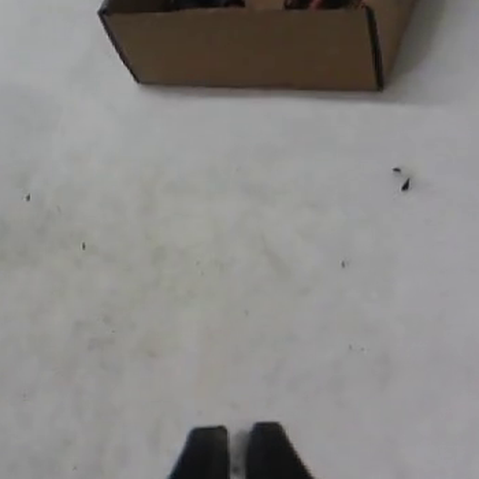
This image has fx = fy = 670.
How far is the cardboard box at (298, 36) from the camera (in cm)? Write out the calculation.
Real span ~ 15.1 cm
Endpoints: (110, 36), (401, 36)
Span in pixels = 401 - 110 = 291 px
Distance from the camera = focal length * real span / span in pixels = 670 * 15.1 / 291 = 34.8 cm
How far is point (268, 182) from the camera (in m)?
0.327
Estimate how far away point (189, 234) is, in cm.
32.6
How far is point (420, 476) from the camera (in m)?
0.240
